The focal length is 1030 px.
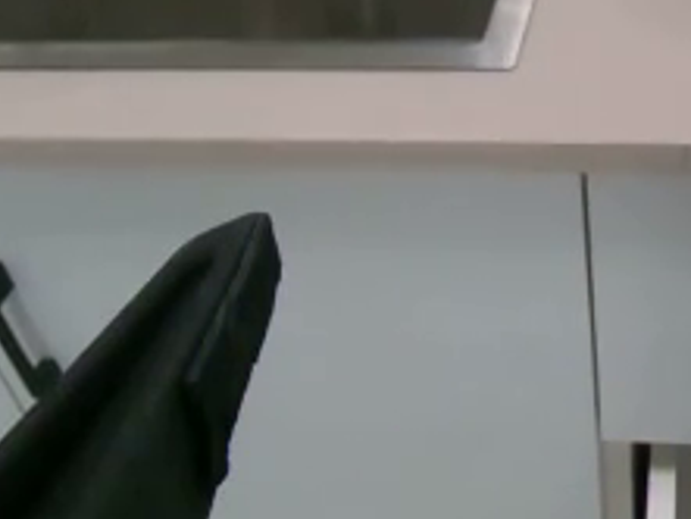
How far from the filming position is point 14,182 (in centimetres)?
61.6

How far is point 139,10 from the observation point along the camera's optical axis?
3.459 ft

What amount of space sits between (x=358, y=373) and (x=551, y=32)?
0.236 m

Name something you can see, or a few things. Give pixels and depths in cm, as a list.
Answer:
- steel sink [195,48]: 62.4 cm

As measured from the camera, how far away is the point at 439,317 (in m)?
0.600

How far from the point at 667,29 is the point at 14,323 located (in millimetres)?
433

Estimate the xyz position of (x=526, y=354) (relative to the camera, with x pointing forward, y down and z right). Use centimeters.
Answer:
(60.3, 5.6, 10.7)

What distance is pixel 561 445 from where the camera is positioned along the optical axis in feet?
2.119

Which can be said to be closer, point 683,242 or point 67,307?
point 683,242

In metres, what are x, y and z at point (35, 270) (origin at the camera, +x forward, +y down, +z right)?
(0.662, 0.008, -0.173)

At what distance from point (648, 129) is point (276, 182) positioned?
0.197 m

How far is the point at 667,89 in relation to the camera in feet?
1.671

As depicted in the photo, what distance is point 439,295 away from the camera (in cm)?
58.8

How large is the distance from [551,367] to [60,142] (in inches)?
11.33

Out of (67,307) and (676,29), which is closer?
(676,29)

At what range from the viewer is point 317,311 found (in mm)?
623

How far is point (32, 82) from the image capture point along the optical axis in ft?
2.046
